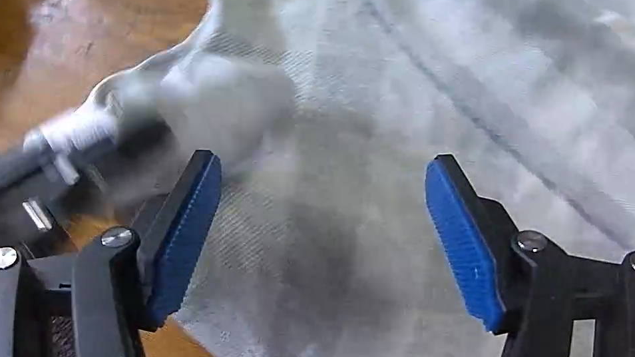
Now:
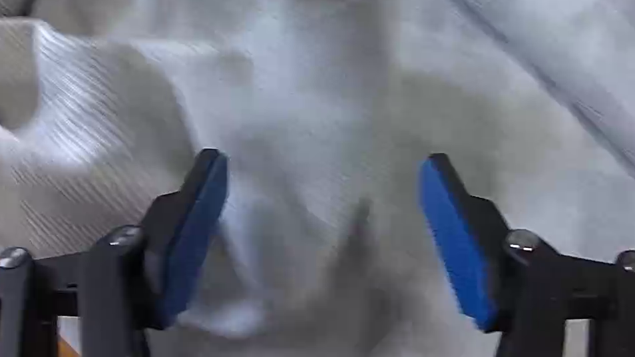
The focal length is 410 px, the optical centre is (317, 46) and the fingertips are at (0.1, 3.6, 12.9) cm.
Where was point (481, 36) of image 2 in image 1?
[499, 151]
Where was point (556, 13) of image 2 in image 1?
[558, 130]
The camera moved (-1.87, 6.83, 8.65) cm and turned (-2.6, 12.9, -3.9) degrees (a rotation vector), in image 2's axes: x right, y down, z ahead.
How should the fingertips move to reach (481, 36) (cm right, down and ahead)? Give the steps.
Match in image 1: (499, 151)
Lens distortion: too large to triangulate
Depth by eye ≈ 17.7 cm
Right of the camera ≈ 7.5 cm
Down from the camera ≈ -0.5 cm
From the fingertips = (right, down, depth) - fingertips = (7.5, -0.5, 17.7) - (0.1, 3.6, 12.9) = (7.4, -4.1, 4.8) cm
Would closing now pinch that exact spot? no
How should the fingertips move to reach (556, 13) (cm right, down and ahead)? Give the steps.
Match in image 1: (558, 130)
Lens distortion: too large to triangulate
Depth by eye ≈ 17.2 cm
Right of the camera ≈ 11.4 cm
Down from the camera ≈ -1.6 cm
From the fingertips = (right, down, depth) - fingertips = (11.4, -1.6, 17.2) - (0.1, 3.6, 12.9) = (11.3, -5.2, 4.3) cm
Would closing now pinch that exact spot? no
